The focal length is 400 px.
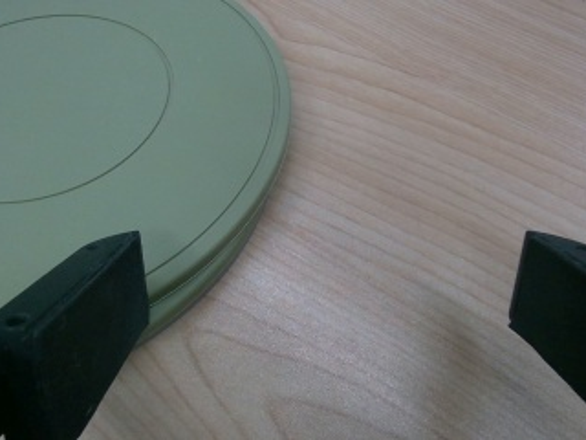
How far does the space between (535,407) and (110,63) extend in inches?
6.34

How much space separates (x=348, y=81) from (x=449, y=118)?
0.136ft

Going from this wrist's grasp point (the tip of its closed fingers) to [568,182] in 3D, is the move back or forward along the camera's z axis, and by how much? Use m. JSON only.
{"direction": "forward", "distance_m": 0.027}

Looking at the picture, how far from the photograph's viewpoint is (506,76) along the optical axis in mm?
165

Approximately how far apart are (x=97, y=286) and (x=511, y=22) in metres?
0.205

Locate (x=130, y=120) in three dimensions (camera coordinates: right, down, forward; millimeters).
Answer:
(-46, -29, 114)

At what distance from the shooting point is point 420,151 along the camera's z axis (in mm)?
143

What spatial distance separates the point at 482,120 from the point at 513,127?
0.039 ft

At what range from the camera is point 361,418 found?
10.0cm

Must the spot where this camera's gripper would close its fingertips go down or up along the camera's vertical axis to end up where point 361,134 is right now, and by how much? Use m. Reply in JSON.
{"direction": "up", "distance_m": 0.038}

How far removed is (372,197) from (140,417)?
3.64 inches

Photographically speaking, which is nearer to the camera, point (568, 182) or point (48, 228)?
point (48, 228)

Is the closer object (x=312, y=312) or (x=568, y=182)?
(x=312, y=312)

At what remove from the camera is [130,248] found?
78 mm

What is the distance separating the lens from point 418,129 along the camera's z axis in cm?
14.8

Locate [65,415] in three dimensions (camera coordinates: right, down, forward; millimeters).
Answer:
(-34, 29, 60)

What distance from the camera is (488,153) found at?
0.144m

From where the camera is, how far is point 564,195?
137mm

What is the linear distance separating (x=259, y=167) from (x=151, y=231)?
1.25 inches

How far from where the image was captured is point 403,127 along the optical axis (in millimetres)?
148

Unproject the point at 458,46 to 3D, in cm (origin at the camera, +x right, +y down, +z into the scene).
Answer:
(7.2, -7.6, 17.2)

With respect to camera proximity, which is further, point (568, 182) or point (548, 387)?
point (568, 182)

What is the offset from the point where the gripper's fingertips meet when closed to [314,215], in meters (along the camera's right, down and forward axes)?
(-0.002, -0.008, 0.016)

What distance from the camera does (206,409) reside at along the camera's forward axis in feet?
0.326

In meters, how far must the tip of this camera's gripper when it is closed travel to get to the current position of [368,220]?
0.023
